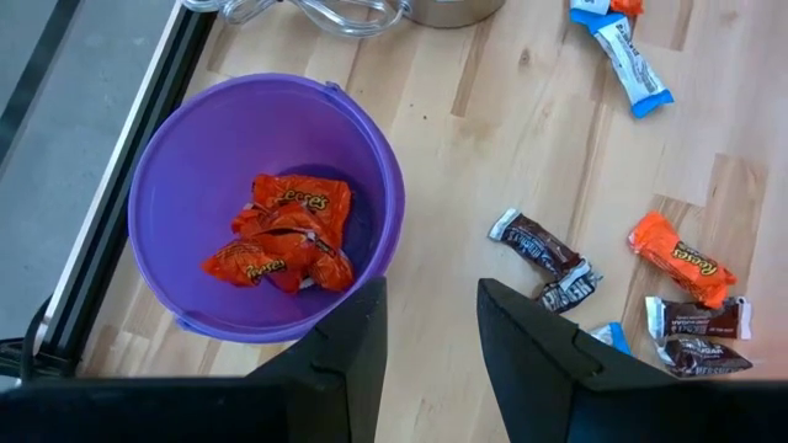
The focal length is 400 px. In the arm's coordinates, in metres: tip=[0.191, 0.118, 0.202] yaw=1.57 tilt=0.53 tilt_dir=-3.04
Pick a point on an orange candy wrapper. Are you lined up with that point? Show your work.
Orange candy wrapper: pixel (702, 276)
Where the gripper would land: (429, 297)
Gap right in the picture ~ 0.201 m
Gap up in the picture ~ 0.013 m
Picture right, in the arm's axes = (cos(yaw), sin(yaw)) = (cos(1.57), sin(1.57)) = (0.001, 1.000)
Picture up, in the arm's axes = (-sin(yaw), cos(yaw)) = (-1.000, 0.001)
Move = gap right * picture right + gap up * picture up = 0.201 * (0.001, 1.000) + 0.013 * (-1.000, 0.001) = (-0.013, 0.201) m
Goal = tip + move = (0.191, 0.118) + (-0.013, 0.201) = (0.178, 0.319) m
Distance to move = sqrt((-0.013)**2 + 0.201**2) = 0.201 m
Lined up (within 0.02 m)? 0.201 >= 0.02, so no
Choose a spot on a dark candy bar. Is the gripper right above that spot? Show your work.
Dark candy bar: pixel (696, 357)
Where the gripper would land: (429, 297)
Gap right in the picture ~ 0.192 m
Gap up in the picture ~ -0.046 m
Picture right, in the arm's axes = (cos(yaw), sin(yaw)) = (cos(1.57), sin(1.57)) = (0.001, 1.000)
Picture up, in the arm's axes = (-sin(yaw), cos(yaw)) = (-1.000, 0.001)
Move = gap right * picture right + gap up * picture up = 0.192 * (0.001, 1.000) + (-0.046) * (-1.000, 0.001) = (0.046, 0.192) m
Goal = tip + move = (0.191, 0.118) + (0.046, 0.192) = (0.237, 0.310) m
Distance to move = sqrt(0.046**2 + 0.192**2) = 0.197 m
Lined up (within 0.02 m)? 0.197 >= 0.02, so no
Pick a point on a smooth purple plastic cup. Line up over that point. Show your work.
Smooth purple plastic cup: pixel (275, 123)
Where the gripper would land: (429, 297)
Gap right in the picture ~ -0.101 m
Gap up in the picture ~ 0.114 m
Picture right, in the arm's axes = (cos(yaw), sin(yaw)) = (cos(1.57), sin(1.57)) = (0.001, 1.000)
Picture up, in the arm's axes = (-sin(yaw), cos(yaw)) = (-1.000, 0.001)
Move = gap right * picture right + gap up * picture up = -0.101 * (0.001, 1.000) + 0.114 * (-1.000, 0.001) = (-0.114, -0.101) m
Goal = tip + move = (0.191, 0.118) + (-0.114, -0.101) = (0.077, 0.017) m
Distance to move = sqrt((-0.114)**2 + (-0.101)**2) = 0.152 m
Lined up to begin with (within 0.02 m)? 0.152 >= 0.02, so no
